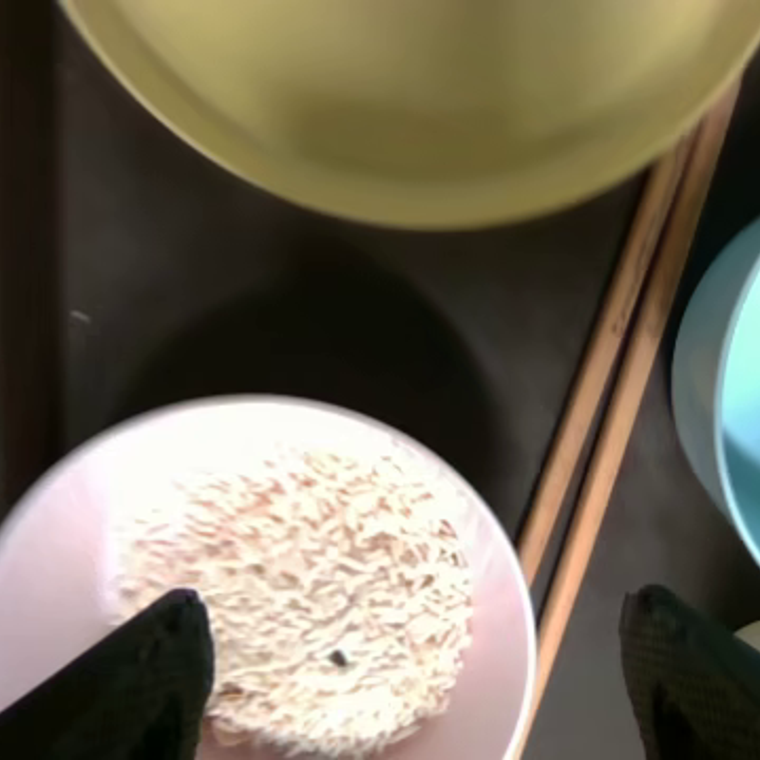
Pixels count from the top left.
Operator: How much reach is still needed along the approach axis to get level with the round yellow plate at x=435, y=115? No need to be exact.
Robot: 12 cm
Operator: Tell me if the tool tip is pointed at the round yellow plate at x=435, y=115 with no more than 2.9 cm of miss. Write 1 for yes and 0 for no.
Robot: 0
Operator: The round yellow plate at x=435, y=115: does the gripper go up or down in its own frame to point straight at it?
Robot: up
